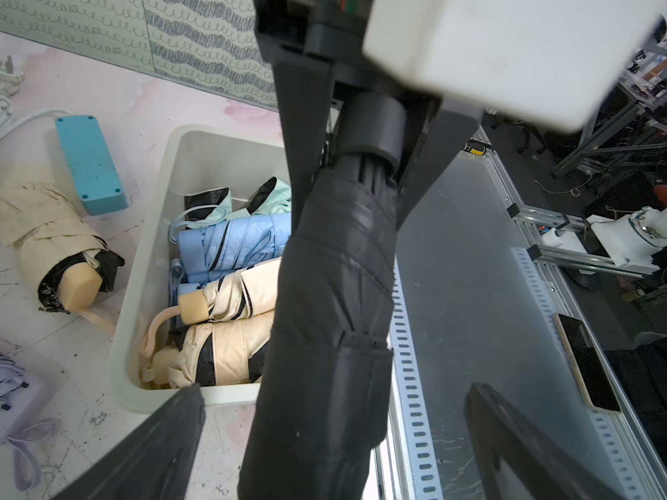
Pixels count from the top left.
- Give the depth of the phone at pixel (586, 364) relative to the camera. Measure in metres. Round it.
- Roughly 0.55 metres from the viewpoint.
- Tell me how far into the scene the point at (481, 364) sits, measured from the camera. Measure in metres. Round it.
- It's roughly 0.48 metres from the lens.
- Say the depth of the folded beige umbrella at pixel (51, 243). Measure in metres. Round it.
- That's 0.30 metres.
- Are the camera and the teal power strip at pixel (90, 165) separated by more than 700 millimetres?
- no
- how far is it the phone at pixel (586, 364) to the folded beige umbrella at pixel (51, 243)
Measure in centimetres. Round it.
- Around 86 centimetres.
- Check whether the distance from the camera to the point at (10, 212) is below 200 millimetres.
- no
